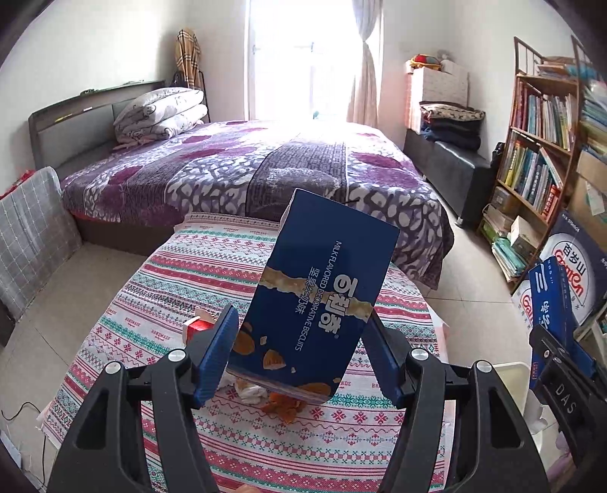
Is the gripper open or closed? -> Partly open, around a box.
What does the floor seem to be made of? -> It seems to be made of pale tiles.
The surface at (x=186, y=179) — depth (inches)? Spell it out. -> Twenty-five inches
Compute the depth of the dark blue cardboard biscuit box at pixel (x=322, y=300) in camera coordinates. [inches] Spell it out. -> Four inches
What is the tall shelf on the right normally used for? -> It is normally used for storing books.
